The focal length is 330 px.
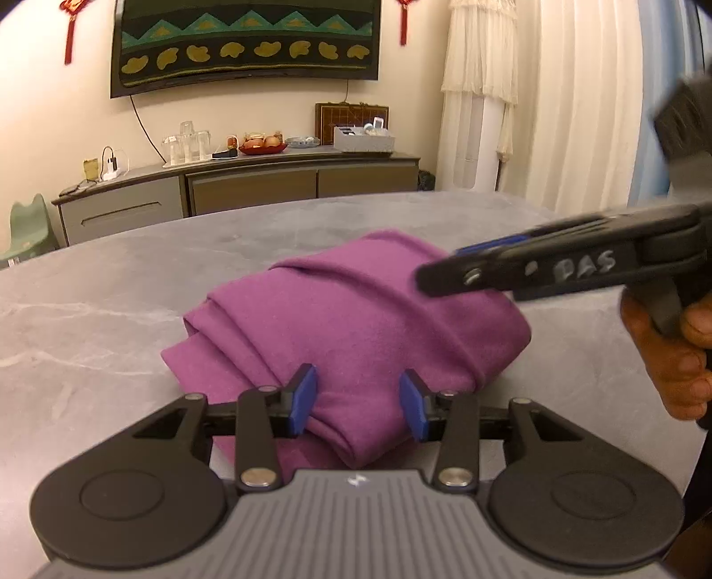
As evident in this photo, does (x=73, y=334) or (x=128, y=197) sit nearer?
(x=73, y=334)

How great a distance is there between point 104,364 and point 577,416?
360mm

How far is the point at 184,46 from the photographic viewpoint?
1.045 m

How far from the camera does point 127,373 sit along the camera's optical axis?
20.3cm

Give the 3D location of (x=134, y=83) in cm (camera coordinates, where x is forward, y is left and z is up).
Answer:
(102.9, 105.2, 103.0)

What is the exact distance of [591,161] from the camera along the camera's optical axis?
134.8 centimetres

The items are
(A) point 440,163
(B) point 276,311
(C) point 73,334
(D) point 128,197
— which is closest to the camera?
(B) point 276,311

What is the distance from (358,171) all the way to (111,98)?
1312 mm

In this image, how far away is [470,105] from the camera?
1575mm

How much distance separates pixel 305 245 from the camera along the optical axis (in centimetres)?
41.4

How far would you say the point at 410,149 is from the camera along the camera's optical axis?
1.981 metres

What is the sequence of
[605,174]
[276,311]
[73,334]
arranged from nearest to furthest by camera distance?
1. [276,311]
2. [73,334]
3. [605,174]

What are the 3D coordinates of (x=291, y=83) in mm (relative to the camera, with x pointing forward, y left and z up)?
(1471, 360, 1173)

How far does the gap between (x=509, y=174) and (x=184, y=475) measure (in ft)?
7.297

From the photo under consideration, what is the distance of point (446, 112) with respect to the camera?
1.688m

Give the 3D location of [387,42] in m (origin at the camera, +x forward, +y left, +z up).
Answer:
(1.527, -0.166, 1.548)

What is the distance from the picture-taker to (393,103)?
1.764 meters

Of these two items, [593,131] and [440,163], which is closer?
[593,131]

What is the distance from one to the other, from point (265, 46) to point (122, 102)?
2.520ft

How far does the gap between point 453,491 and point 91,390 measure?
25.0 centimetres

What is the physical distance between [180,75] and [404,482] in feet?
5.766

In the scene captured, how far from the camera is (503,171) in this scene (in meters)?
1.877
